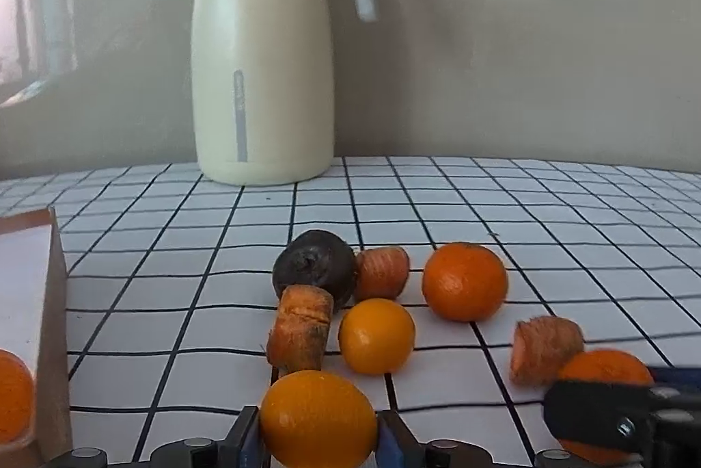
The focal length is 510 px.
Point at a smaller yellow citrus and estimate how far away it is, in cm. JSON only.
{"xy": [376, 336], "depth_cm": 20.1}
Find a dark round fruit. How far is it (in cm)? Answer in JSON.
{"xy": [314, 267], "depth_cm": 24.5}
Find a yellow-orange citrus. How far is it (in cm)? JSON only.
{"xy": [320, 423], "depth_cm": 13.2}
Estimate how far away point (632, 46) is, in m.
0.498
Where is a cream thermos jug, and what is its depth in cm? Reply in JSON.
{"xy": [263, 52], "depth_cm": 39.1}
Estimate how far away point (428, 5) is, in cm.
49.2
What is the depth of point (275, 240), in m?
0.342
